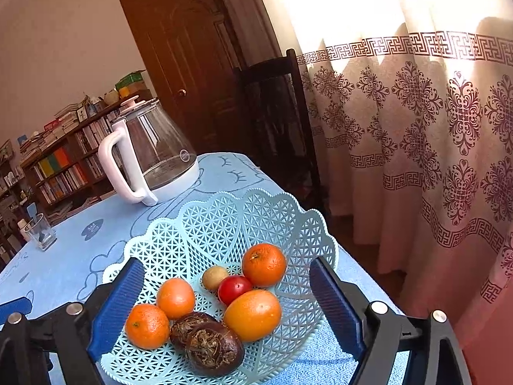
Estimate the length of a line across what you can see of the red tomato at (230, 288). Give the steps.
Real size ≈ 2.8 cm
Edge pixels: (218, 297), (246, 278)
Size in pixels = sqrt((246 - 218)^2 + (297 - 278)^2) = 34 px
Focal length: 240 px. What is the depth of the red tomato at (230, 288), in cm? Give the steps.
Distance = focal length * real size / size in pixels = 240 * 2.8 / 34 = 19.8 cm
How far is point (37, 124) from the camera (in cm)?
178.8
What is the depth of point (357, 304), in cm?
7.0
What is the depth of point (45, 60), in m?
1.534
